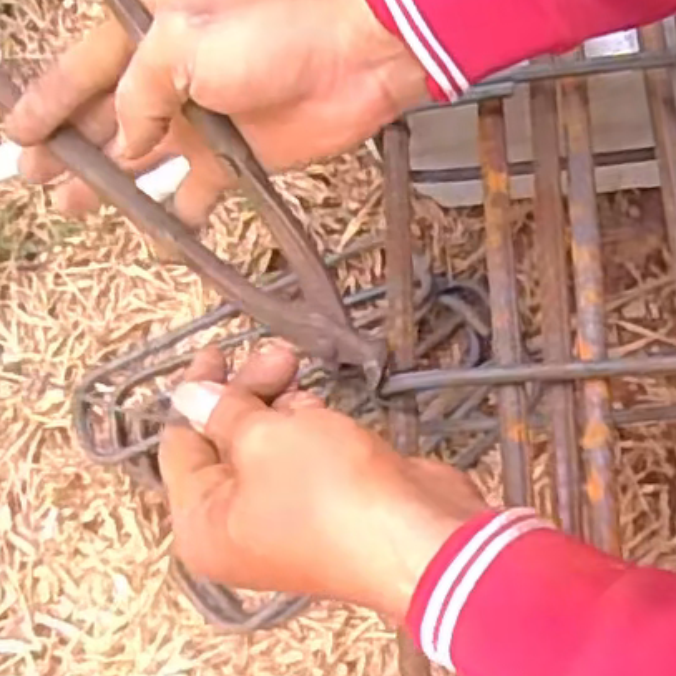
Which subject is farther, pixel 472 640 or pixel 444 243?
pixel 444 243

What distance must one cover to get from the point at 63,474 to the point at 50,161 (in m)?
0.29

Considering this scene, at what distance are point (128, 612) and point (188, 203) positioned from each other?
0.992ft

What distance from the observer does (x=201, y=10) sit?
31.9 cm

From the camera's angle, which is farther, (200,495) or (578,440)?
(578,440)

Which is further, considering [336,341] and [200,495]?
[336,341]

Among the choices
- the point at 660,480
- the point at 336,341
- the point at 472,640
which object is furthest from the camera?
the point at 660,480

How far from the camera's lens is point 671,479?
23.80 inches

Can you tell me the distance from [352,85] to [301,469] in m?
0.13

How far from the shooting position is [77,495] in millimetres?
629

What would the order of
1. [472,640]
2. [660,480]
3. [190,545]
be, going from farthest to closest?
[660,480] → [190,545] → [472,640]

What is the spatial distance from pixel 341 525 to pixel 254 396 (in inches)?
3.19

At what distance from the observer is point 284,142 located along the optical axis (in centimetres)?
35.4

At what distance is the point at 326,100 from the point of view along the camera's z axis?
339 mm

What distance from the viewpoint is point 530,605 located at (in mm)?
275

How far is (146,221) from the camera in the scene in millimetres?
404

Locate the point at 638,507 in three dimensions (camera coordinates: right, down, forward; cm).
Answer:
(18.5, 10.4, 60.0)

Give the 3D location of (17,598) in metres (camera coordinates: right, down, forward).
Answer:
(-0.203, 0.165, 0.624)

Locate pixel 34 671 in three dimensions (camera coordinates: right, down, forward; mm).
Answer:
(-185, 202, 600)

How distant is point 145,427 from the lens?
2.008 feet

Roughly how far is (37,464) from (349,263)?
9.75 inches

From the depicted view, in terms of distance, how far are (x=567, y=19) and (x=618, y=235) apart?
356 millimetres

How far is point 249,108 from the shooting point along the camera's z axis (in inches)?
13.38
